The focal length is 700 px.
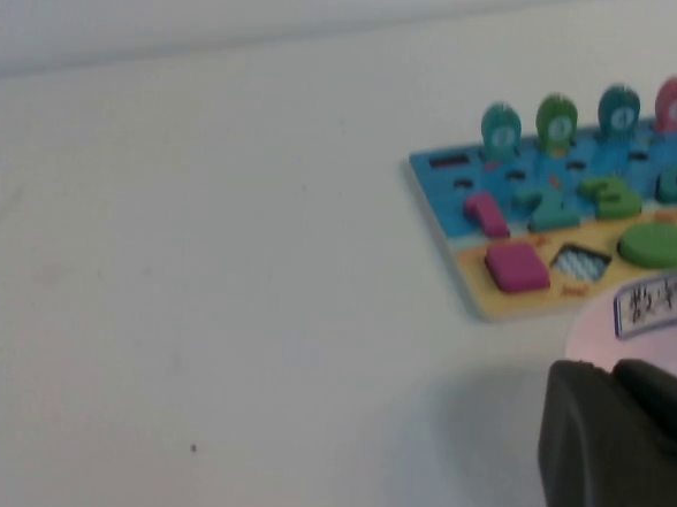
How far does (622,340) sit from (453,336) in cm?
7.6

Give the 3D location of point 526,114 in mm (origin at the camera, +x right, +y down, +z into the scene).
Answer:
(139, -103, 521)

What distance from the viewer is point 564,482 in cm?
10.4

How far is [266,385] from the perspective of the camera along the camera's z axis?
313 millimetres

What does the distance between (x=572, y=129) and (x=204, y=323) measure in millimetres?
269

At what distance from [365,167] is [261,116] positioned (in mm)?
134

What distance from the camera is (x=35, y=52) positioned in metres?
0.71

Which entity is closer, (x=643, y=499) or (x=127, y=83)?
(x=643, y=499)

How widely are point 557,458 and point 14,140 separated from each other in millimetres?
574

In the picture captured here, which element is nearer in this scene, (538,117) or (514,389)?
(514,389)

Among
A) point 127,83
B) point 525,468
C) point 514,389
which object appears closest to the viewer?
point 525,468

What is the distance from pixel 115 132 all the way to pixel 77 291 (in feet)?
0.73

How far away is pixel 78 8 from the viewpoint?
70.0 cm

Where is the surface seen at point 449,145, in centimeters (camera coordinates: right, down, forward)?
(7.8, -7.6, 49.2)

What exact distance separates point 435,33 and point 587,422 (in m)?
0.65

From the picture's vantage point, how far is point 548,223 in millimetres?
381

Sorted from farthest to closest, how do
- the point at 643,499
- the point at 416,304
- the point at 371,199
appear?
the point at 371,199, the point at 416,304, the point at 643,499

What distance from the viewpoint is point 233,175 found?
48.9 centimetres

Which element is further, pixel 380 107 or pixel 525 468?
pixel 380 107

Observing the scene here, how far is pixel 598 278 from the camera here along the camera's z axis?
0.35 meters

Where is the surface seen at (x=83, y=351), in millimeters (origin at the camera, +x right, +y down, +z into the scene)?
(-126, 48, 347)

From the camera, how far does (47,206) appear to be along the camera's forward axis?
0.48 meters

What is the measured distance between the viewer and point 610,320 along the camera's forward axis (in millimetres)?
274
